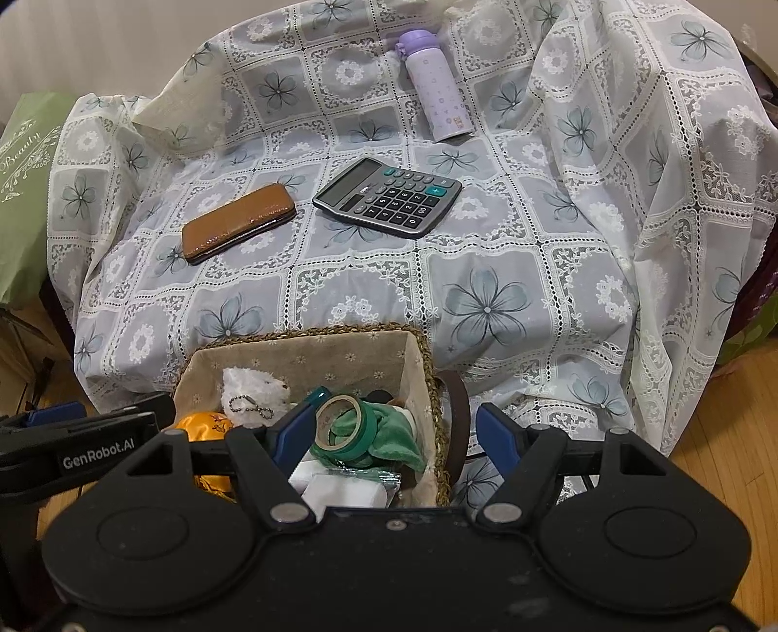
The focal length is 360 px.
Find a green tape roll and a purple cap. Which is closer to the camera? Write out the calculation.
Green tape roll: at (360, 440), depth ≈ 23.3 cm
Purple cap: at (417, 40), depth ≈ 41.6 cm
Comparison: 23.3 < 41.6
Answer: green tape roll
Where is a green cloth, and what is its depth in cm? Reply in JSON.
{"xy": [393, 444], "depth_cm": 23.5}
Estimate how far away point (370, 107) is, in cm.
50.1
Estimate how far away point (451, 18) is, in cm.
41.1
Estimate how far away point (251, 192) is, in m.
0.439
